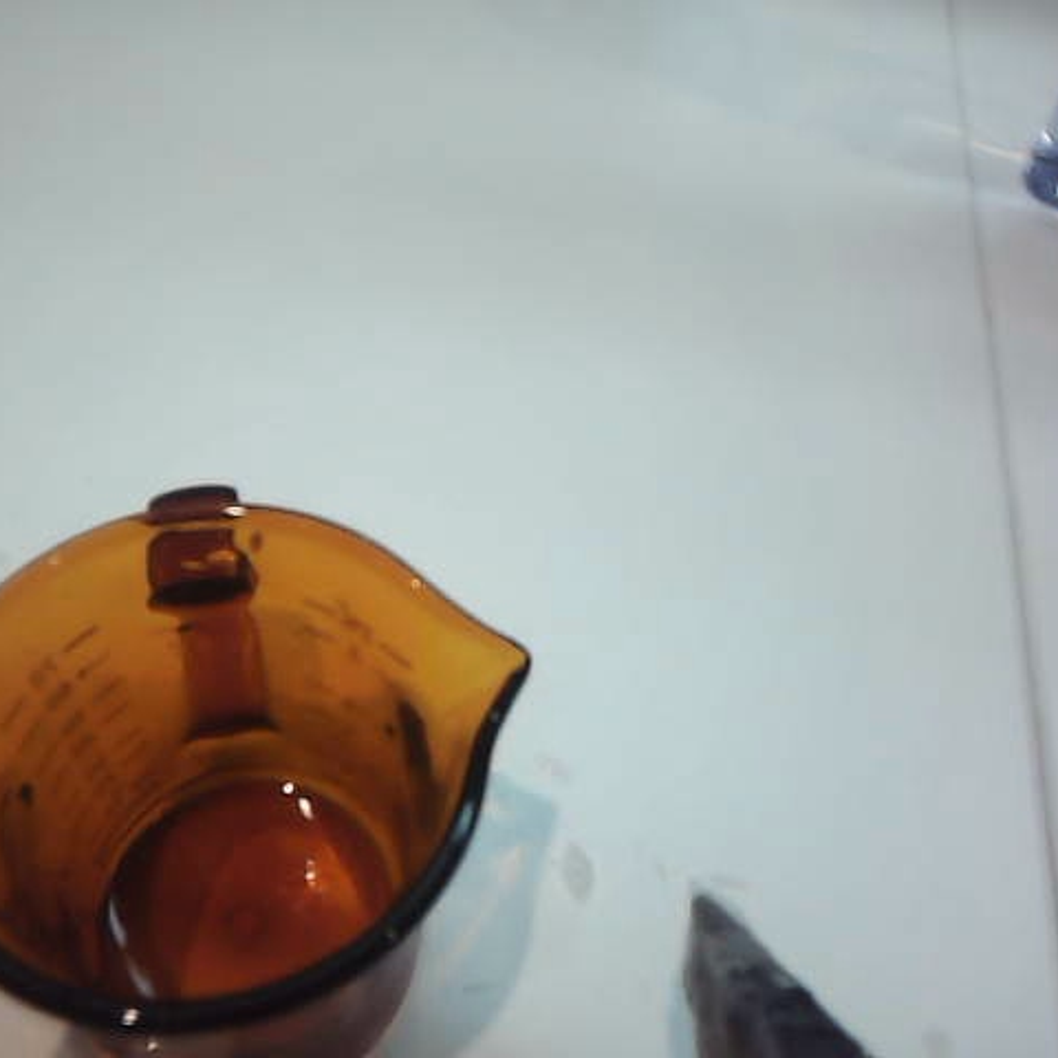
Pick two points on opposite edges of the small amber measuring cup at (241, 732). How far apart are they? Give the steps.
Actual size ≈ 5.8 cm
Endpoints: (41, 1010), (376, 545)
Size in the image = √((376 - 41)² + (1010 - 545)²) = 573 px
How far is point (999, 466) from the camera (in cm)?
21.4
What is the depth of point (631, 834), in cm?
15.9
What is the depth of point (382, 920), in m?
0.09
